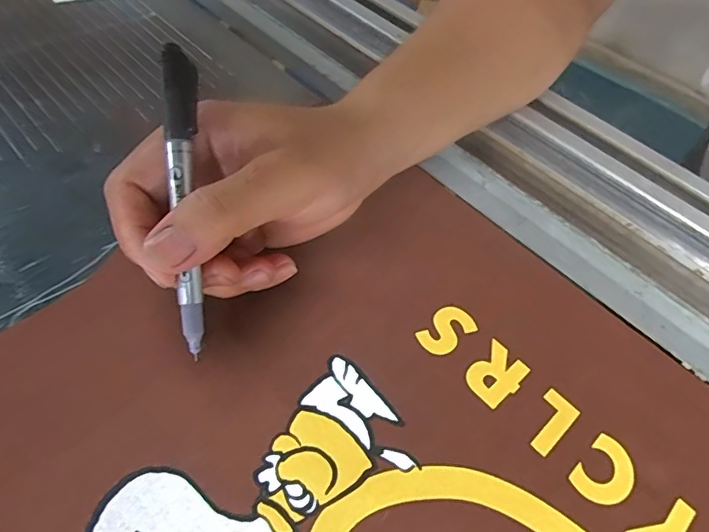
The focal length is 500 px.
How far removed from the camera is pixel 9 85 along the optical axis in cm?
35.6

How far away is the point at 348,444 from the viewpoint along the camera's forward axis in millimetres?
222

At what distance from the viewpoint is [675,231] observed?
0.31m

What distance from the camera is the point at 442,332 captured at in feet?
0.87

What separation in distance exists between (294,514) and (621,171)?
28.0 centimetres

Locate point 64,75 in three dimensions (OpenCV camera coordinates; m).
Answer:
(-0.214, -0.141, 0.370)

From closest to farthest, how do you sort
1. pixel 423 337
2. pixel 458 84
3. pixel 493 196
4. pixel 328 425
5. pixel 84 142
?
pixel 328 425
pixel 423 337
pixel 458 84
pixel 84 142
pixel 493 196

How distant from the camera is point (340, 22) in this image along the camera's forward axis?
42.5 centimetres

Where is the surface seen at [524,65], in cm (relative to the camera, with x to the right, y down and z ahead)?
(10.8, -12.7, 31.7)

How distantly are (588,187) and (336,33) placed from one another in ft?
0.79

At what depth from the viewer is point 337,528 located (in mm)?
201

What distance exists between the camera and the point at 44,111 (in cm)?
34.3

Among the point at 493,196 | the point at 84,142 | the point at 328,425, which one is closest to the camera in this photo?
the point at 328,425

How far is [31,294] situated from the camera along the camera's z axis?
0.25 metres

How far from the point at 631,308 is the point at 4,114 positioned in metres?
0.44

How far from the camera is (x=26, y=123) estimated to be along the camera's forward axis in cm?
33.3

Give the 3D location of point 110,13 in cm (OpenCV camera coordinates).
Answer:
(-21.0, -21.7, 43.2)

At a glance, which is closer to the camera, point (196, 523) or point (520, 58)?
point (196, 523)

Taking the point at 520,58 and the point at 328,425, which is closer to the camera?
the point at 328,425

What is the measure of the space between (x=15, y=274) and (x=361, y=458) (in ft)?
0.65

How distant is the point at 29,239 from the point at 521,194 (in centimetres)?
30.3

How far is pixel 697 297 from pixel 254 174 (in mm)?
283

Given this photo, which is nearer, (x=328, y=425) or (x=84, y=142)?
(x=328, y=425)
